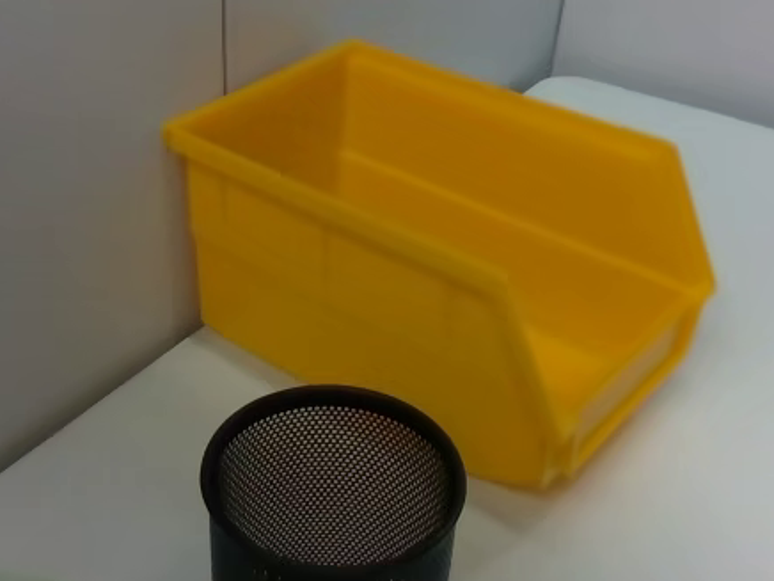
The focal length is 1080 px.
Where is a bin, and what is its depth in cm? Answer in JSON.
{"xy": [425, 299], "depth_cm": 43.4}
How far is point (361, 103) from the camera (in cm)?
57.6
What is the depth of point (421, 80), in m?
0.546
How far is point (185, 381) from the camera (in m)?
0.532
